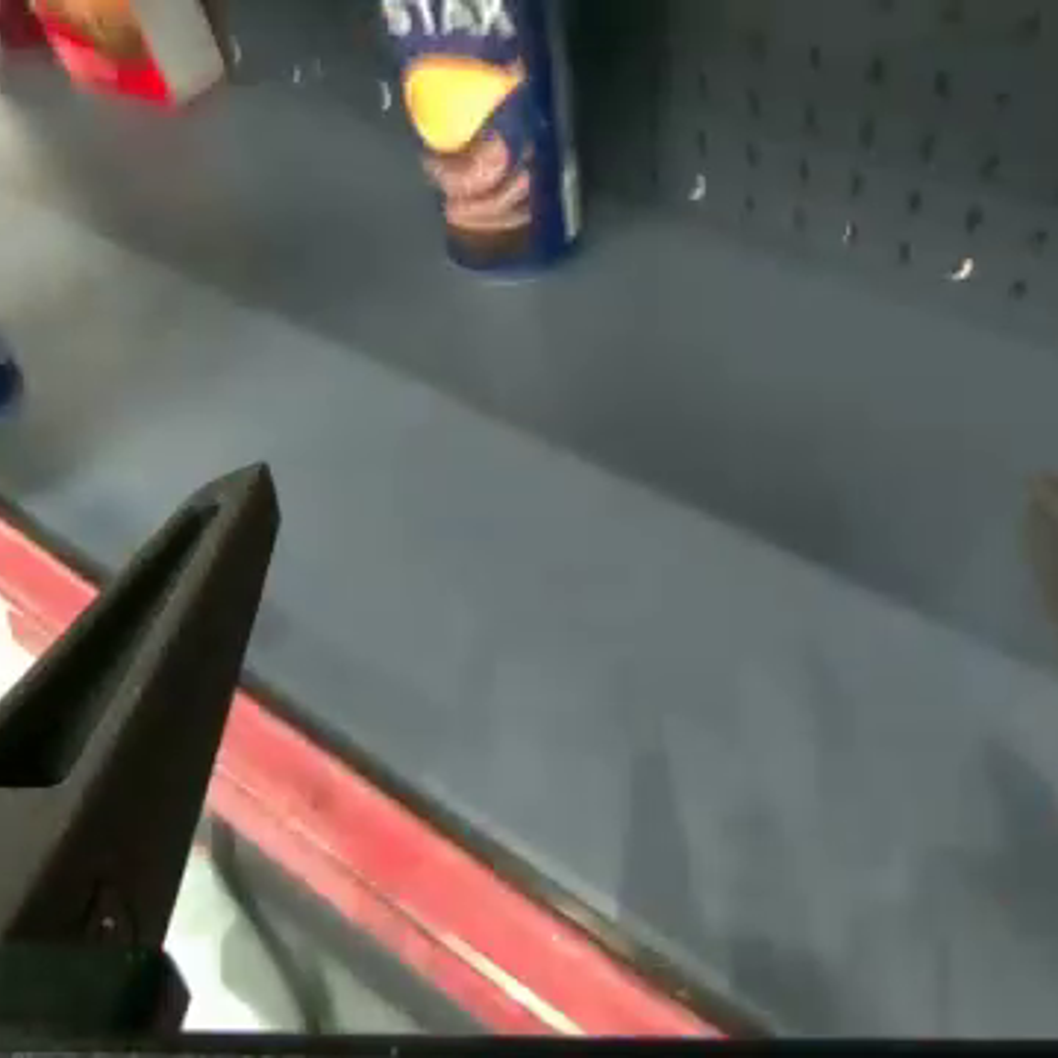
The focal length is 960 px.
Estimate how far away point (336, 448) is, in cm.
40.0
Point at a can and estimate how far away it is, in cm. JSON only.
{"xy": [480, 45], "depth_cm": 36.5}
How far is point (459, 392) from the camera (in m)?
0.414
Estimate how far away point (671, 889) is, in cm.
28.4
